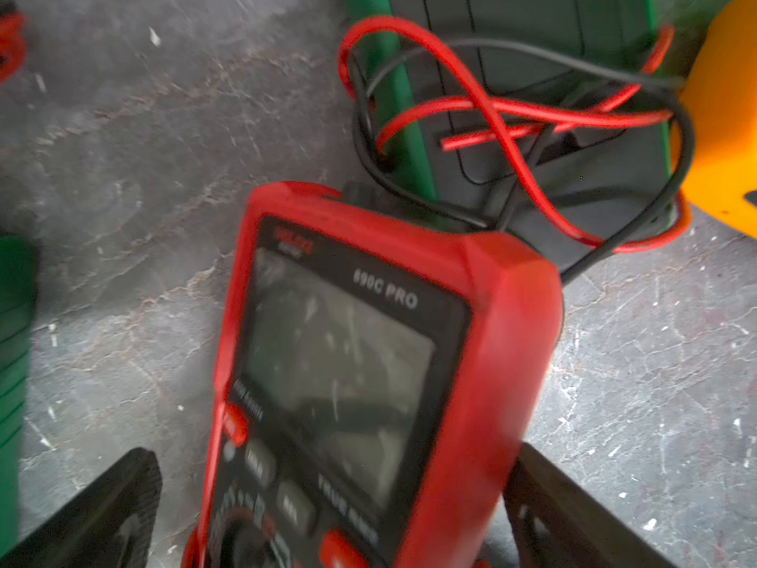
Q: Relative to the gripper, which way, left or right in the camera view, is the yellow multimeter near <750, 135>'s sideways misalignment?
A: right
Q: If the gripper must move away from the yellow multimeter near <750, 135>, should it shift left or right in this view?
A: left
